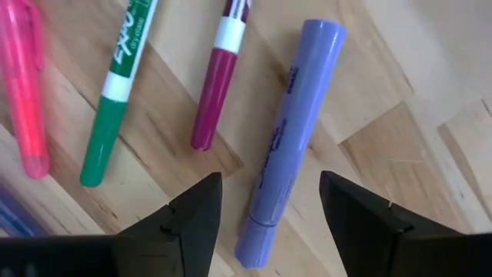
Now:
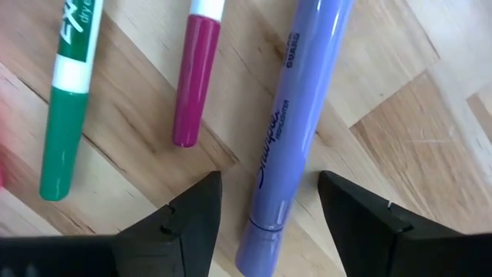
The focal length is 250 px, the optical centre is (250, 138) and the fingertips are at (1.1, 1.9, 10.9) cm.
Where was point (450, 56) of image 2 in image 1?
[422, 92]
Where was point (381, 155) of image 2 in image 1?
[364, 169]
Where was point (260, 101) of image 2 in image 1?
[264, 119]
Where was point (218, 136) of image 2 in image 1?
[229, 144]
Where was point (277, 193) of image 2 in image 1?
[274, 193]
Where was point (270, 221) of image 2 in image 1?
[266, 217]
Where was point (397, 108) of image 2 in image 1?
[378, 131]
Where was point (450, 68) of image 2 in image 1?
[423, 101]
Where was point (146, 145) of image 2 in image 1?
[168, 148]
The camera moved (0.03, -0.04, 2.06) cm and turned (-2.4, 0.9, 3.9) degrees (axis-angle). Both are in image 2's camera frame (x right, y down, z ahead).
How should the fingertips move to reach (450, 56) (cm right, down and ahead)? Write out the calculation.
Same point in image 1: (422, 92)
Lens distortion: small
With the camera's turn undone = (422, 92) rotated by (2.4, -0.9, -3.9) degrees = (414, 70)
Disparity in x = 414 − 450 = -36 px
Pixels from centre = 414 − 250 = 164 px
Depth = (focal length × move right − pixels from centre × move ahead) / disparity = (250 × 0.03 − 164 × 2.06) / (-36) = (7.5 − 337.84) / (-36) = -330.34 / (-36) = 9.2 cm
Right of the camera = (x − centre x) × depth / focal length = (450 − 250) × 9.2 / 250 = 7.4 cm
Down from the camera = (y − centre y) × depth / focal length = (56 − 138) × 9.2 / 250 = -3.0 cm
Offset = (right, down, depth) − fingertips = (7.4, -3.0, 9.2) − (1.1, 1.9, 10.9) = (6.3, -4.9, -1.7) cm
Would closing now pinch that exact spot? no
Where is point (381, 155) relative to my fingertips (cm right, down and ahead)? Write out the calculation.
Same point in image 1: (364, 169)
Lens distortion: small
With the camera's turn undone = (364, 169) rotated by (2.4, -0.9, -3.9) degrees = (360, 151)
Disparity in x = 360 − 381 = -21 px
Pixels from centre = 360 − 250 = 110 px
Depth = (focal length × move right − pixels from centre × move ahead) / disparity = (250 × 0.03 − 110 × 2.06) / (-21) = (7.5 − 226.6) / (-21) = -219.1 / (-21) = 10.4 cm
Right of the camera = (x − centre x) × depth / focal length = (381 − 250) × 10.4 / 250 = 5.4 cm
Down from the camera = (y − centre y) × depth / focal length = (155 − 138) × 10.4 / 250 = 0.7 cm
Offset = (right, down, depth) − fingertips = (5.4, 0.7, 10.4) − (1.1, 1.9, 10.9) = (4.3, -1.2, -0.5) cm
Would closing now pinch that exact spot? maybe
